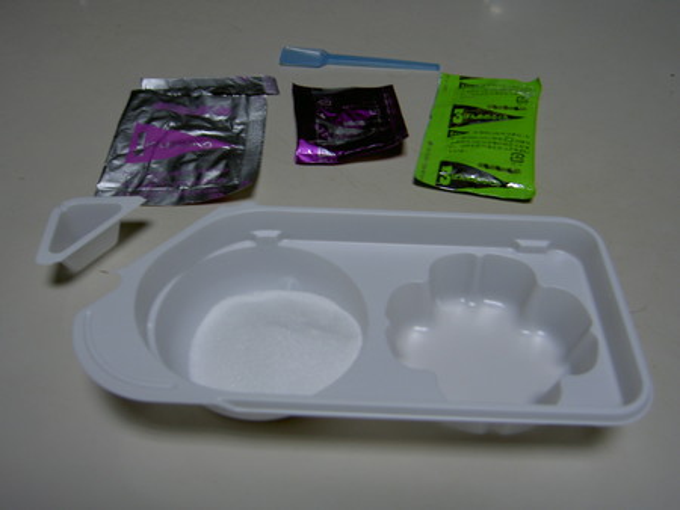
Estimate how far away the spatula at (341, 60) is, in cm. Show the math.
Endpoints: (279, 56), (440, 69)
Actual size ≈ 7.8 cm
Size in pixels = √((440 - 279)² + (69 - 56)²) = 162 px
Focal length ≈ 670 px
Depth = focal length · actual size / size in pixels = 670 · 7.8 / 162 = 32.3 cm
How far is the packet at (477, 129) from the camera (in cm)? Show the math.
Endpoints: (478, 77), (478, 196)
Actual size ≈ 5.0 cm
Size in pixels = 196 - 77 = 119 px
Depth = focal length · actual size / size in pixels = 670 · 5.0 / 119 = 28.2 cm
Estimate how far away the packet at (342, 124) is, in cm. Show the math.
Endpoints: (295, 124), (405, 124)
Actual size ≈ 4.6 cm
Size in pixels = 405 - 295 = 110 px
Depth = focal length · actual size / size in pixels = 670 · 4.6 / 110 = 28.0 cm
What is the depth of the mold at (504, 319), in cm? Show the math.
Endpoints: (389, 338), (596, 339)
Actual size ≈ 5.8 cm
Size in pixels = √((596 - 389)² + (339 - 338)²) = 207 px
Depth = focal length · actual size / size in pixels = 670 · 5.8 / 207 = 18.8 cm
